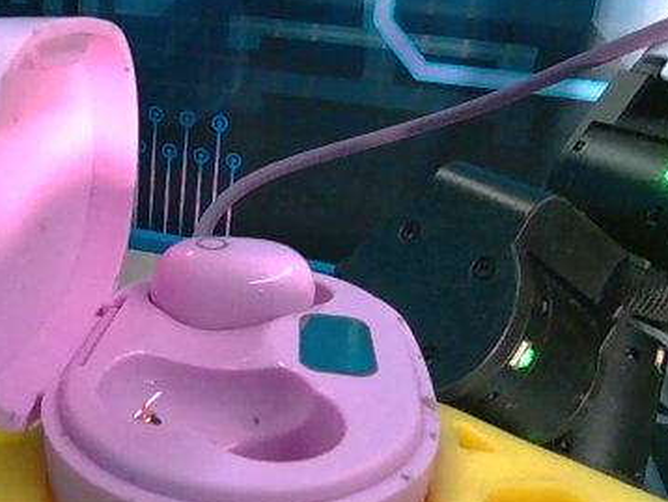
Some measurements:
The camera is separated from the point at column 581, row 254 by 20.8 cm.
The point at column 280, row 316 is at a depth of 8.9 cm.
The camera is separated from the point at column 262, row 148 by 76.3 cm.
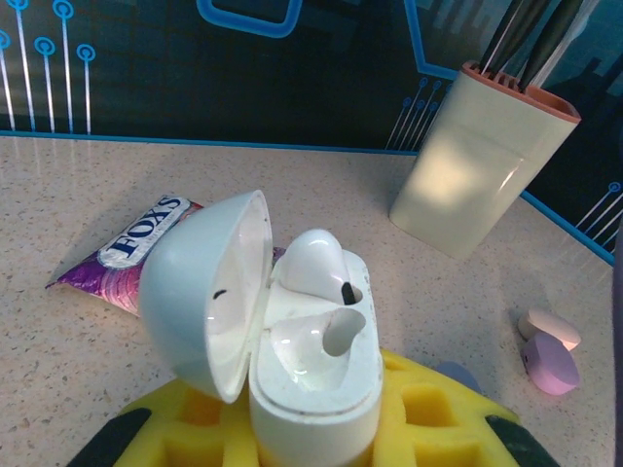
The camera is separated from the point at column 267, row 30 by 48.6 cm.
The point at column 40, row 218 is at a depth of 32.4 cm.
The camera is separated from the point at column 303, row 263 by 7.3 cm.
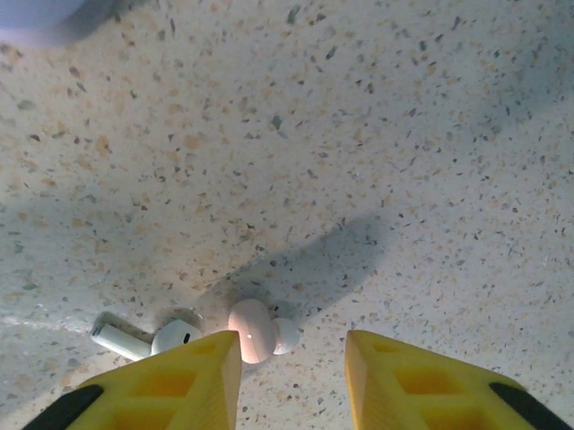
The camera is separated from the point at column 449, row 33 by 12.3 cm.
The point at column 369, row 243 is at a depth of 13.2 cm.
The camera is separated from the point at column 268, row 369 by 13.2 cm.
